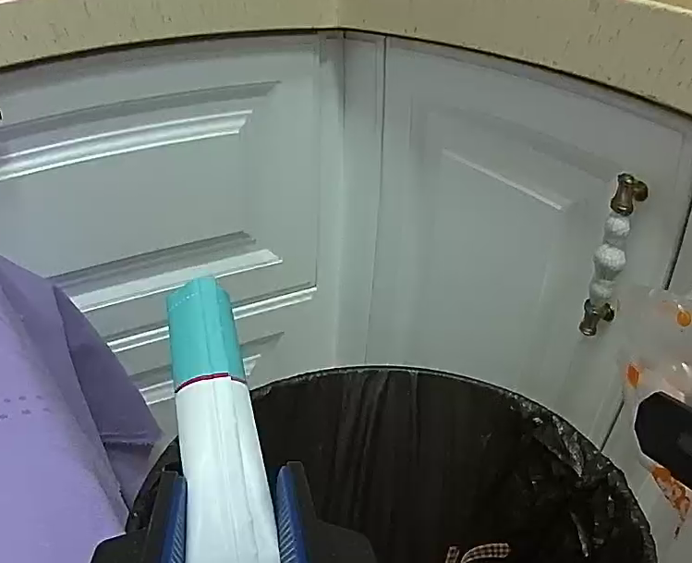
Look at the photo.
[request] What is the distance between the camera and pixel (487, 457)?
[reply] roughly 13.9 in
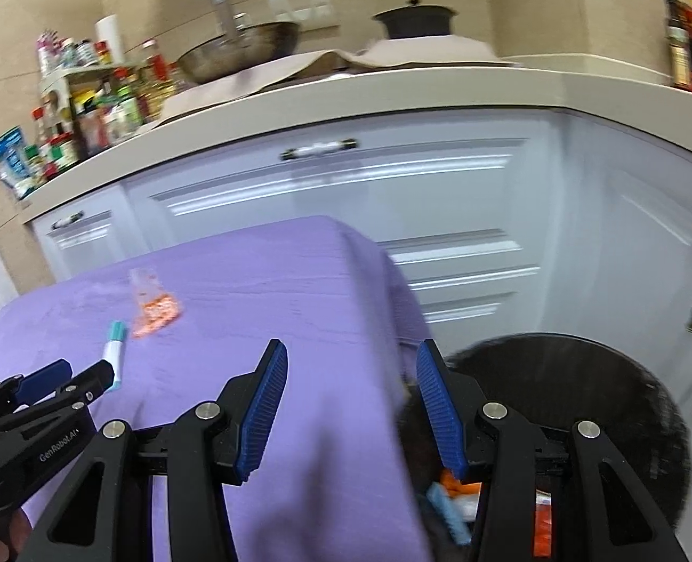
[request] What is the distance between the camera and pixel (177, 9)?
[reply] roughly 27.7 in
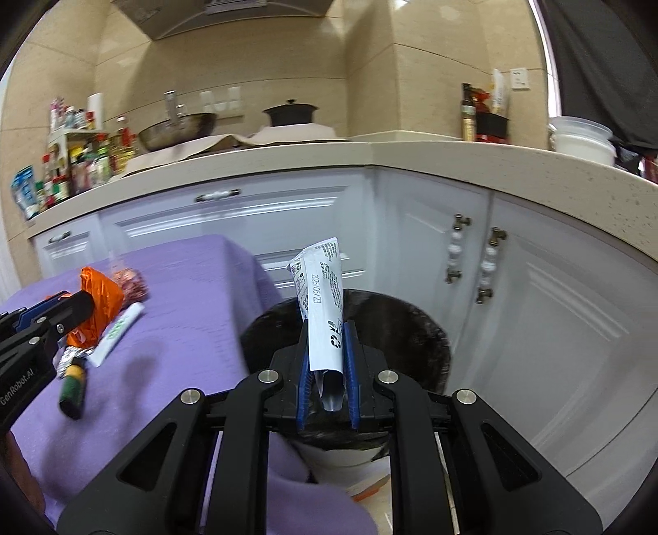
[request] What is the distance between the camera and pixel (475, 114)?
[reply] roughly 23.3 in
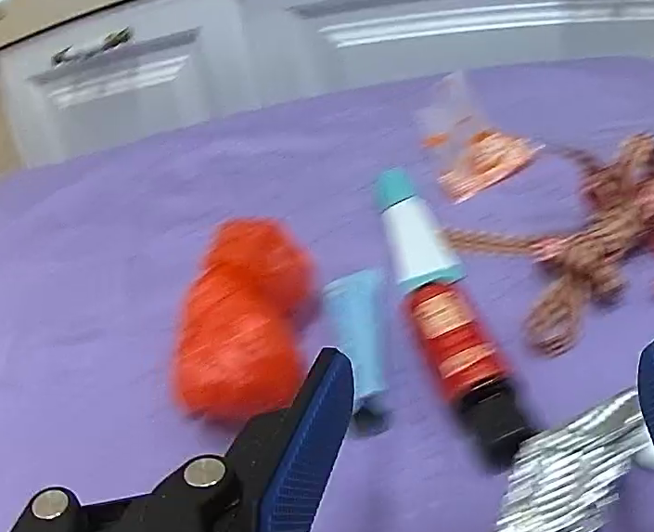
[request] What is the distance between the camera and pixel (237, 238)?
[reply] roughly 8.4 in
